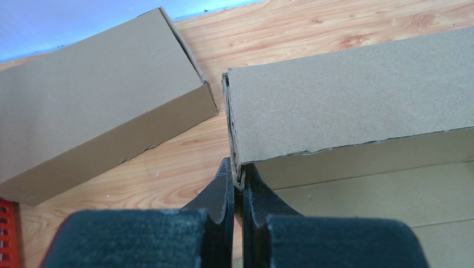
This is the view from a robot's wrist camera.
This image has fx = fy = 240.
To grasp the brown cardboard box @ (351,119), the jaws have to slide right.
